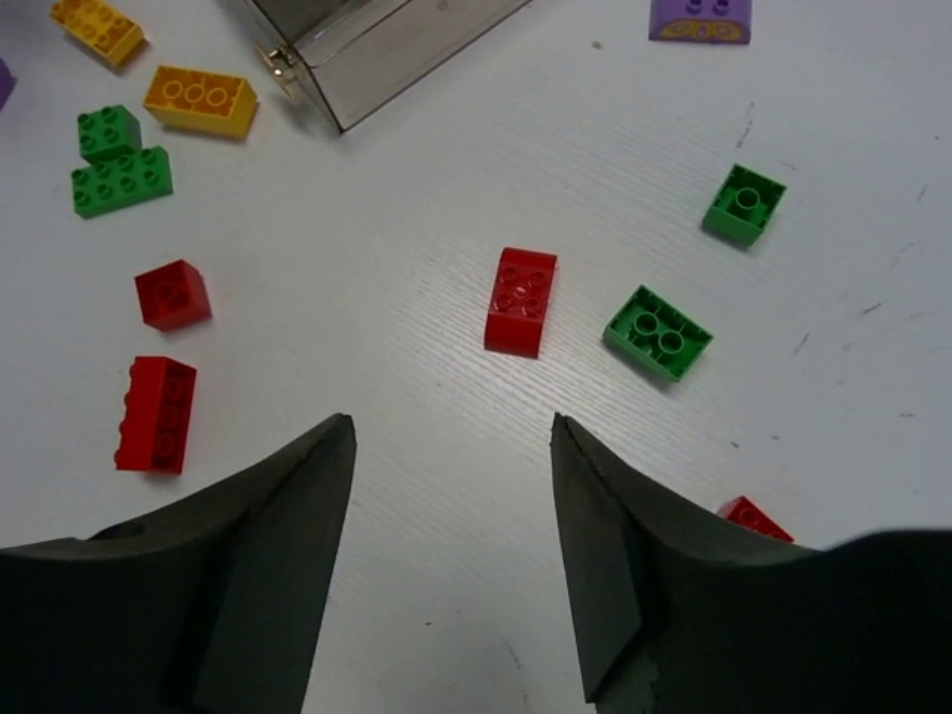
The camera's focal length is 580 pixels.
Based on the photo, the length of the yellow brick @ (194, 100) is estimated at 7.0 centimetres.
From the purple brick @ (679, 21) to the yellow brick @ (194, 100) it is 31.3 centimetres.
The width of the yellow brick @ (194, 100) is 3.7 centimetres.
